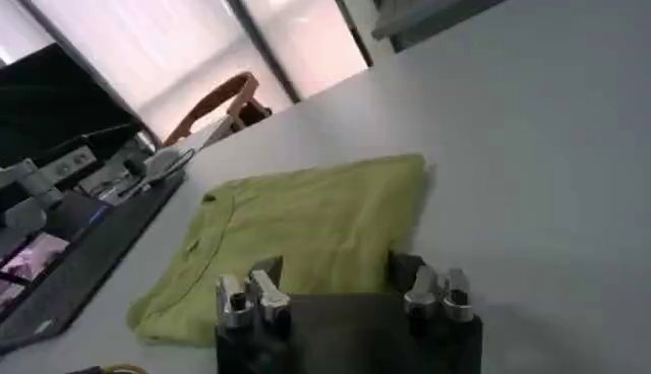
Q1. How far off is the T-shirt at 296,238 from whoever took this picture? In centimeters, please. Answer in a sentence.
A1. The distance from the camera to the T-shirt at 296,238 is 28.5 centimeters.

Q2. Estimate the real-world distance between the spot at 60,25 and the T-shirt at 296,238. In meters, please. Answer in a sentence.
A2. distance from the spot at 60,25 to the T-shirt at 296,238 is roughly 2.646 meters

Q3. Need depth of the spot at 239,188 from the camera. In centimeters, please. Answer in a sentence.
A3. From the viewpoint of this photo, the spot at 239,188 is 41.7 centimeters away.

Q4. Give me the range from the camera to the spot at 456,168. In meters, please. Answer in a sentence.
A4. From the viewpoint of this photo, the spot at 456,168 is 0.269 meters away.

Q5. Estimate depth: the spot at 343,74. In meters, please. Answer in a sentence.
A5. The depth of the spot at 343,74 is 1.795 meters.

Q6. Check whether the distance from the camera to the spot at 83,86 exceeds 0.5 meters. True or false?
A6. true

